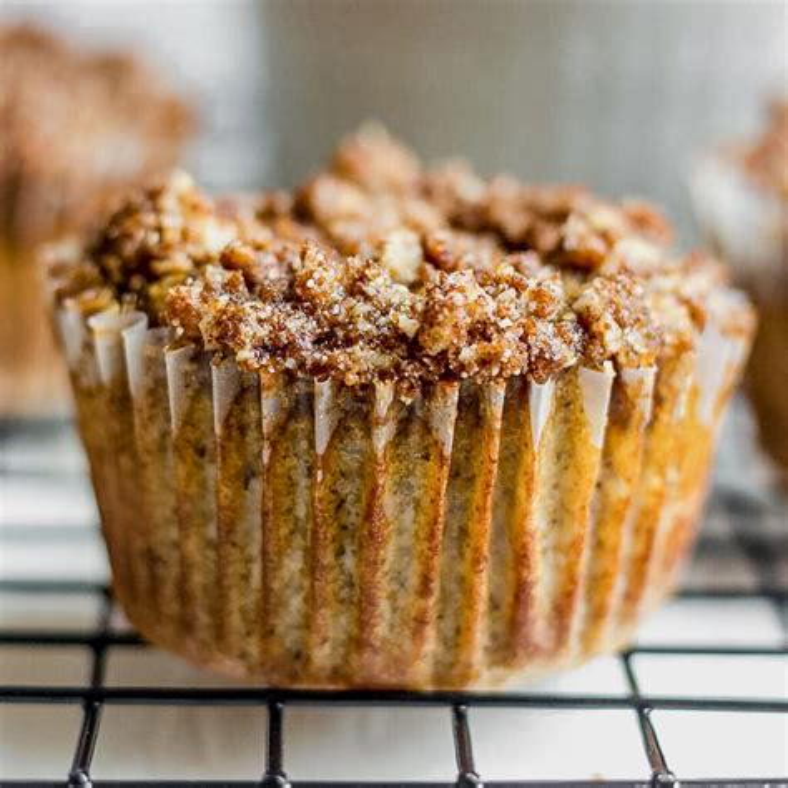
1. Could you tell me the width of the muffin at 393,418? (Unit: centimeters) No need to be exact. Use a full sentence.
The real width of the muffin at 393,418 is roughly 6 centimeters.
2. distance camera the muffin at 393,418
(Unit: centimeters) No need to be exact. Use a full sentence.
The muffin at 393,418 has a depth from the camera of 18 centimeters.
